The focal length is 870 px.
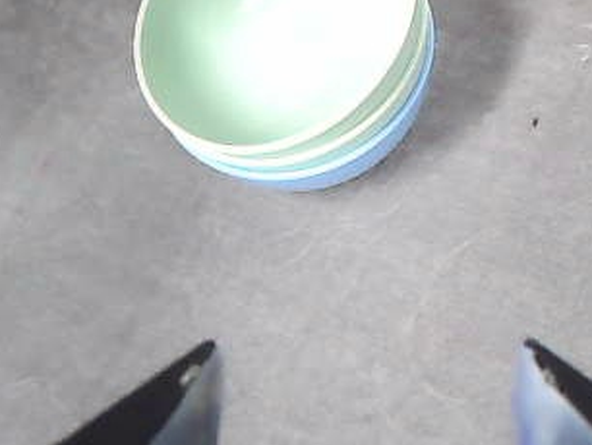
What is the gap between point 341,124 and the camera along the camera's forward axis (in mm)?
351

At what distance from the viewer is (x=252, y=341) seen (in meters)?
0.42

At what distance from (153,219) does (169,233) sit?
0.040ft

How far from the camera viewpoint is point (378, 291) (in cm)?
41.1

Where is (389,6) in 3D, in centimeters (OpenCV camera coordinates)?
(4.5, -10.4, 41.5)

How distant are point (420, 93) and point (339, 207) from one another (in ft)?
0.26

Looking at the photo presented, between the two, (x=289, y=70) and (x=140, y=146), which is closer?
(x=289, y=70)

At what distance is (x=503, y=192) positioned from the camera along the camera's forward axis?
41.1cm

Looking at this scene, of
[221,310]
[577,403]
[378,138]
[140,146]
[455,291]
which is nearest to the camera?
[577,403]

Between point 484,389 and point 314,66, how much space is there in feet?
0.59

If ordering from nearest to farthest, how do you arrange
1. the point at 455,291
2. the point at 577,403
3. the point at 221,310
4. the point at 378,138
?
the point at 577,403 → the point at 378,138 → the point at 455,291 → the point at 221,310

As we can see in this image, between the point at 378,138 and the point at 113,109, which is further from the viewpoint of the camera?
the point at 113,109

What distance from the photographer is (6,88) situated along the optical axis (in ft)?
1.69

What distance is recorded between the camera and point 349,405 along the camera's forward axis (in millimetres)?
396

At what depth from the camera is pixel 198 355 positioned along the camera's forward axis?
124 millimetres

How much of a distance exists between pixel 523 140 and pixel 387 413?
14.6 cm

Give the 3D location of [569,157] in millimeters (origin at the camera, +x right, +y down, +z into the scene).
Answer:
(131, -31, 408)

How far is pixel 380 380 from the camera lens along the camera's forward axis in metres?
0.40

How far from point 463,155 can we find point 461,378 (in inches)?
4.31

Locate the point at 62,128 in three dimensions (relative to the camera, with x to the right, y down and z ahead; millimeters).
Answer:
(-128, -52, 495)

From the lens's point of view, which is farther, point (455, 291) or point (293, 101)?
point (293, 101)

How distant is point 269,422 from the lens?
1.323 ft

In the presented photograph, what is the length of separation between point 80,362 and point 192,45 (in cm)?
16.4
